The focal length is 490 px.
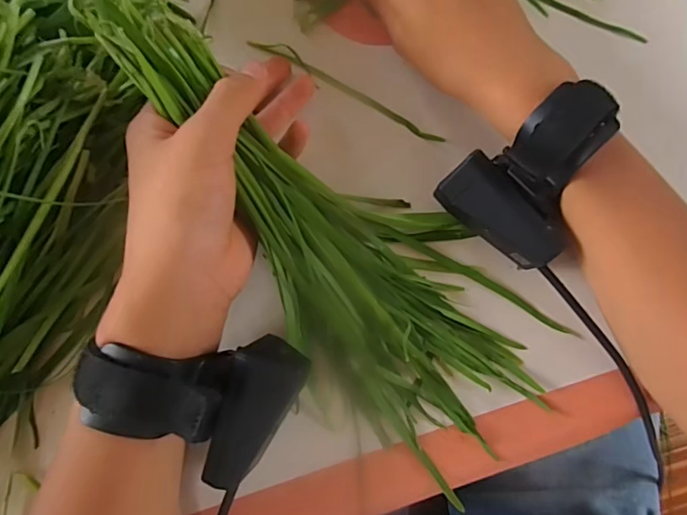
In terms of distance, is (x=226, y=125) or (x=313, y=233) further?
(x=313, y=233)

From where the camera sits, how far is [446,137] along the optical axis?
290 mm

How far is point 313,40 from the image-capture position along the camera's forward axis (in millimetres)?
306

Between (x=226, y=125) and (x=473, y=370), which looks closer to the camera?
(x=226, y=125)

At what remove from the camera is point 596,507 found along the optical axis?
0.38 m

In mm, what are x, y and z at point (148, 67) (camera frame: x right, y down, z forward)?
(-88, -86, 233)

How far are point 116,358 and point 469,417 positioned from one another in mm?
178

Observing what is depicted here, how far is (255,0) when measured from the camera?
1.018 ft

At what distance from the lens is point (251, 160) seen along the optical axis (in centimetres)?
24.6

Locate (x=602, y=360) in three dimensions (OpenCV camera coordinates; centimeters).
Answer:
(14.5, 5.8, 26.7)

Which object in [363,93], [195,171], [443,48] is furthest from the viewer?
[363,93]

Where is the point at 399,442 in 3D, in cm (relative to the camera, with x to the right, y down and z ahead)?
(3.1, 10.1, 26.6)

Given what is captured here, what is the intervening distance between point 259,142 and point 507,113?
0.13 metres

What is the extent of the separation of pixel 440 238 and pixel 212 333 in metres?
0.14

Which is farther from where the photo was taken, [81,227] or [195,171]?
[81,227]

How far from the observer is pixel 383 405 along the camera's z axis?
0.874ft

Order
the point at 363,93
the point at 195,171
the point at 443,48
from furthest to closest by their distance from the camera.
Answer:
1. the point at 363,93
2. the point at 443,48
3. the point at 195,171

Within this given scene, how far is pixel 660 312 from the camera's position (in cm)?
23.0

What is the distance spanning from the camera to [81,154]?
0.26m

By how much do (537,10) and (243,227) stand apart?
0.22 meters

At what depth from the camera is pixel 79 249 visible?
0.27 metres

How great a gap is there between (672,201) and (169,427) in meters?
0.25

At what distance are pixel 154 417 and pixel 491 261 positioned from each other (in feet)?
0.63
